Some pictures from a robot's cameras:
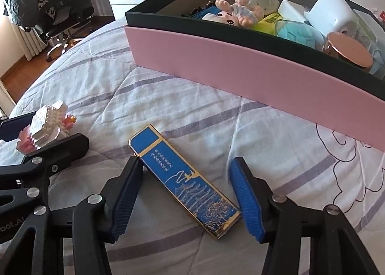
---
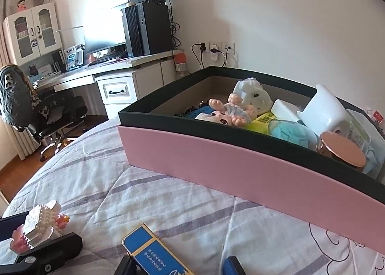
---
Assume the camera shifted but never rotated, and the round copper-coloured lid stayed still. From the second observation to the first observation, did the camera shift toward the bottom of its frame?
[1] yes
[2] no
[1]

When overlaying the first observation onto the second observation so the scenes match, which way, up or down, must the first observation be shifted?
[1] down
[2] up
[1]

